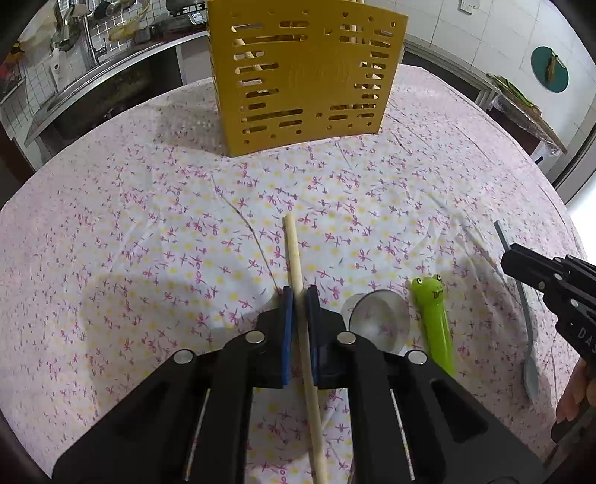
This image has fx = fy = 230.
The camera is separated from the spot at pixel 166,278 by 4.8 inches.
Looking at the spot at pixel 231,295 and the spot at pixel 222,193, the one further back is the spot at pixel 222,193.
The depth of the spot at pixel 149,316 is 4.4 inches.
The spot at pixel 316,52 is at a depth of 4.8 inches.
